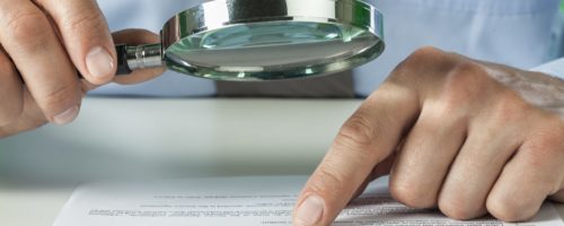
Query: Measure longest side of the magnifying glass lens at pixel 273,51. (in inches) Roughly is fine.
Result: ~4 inches.
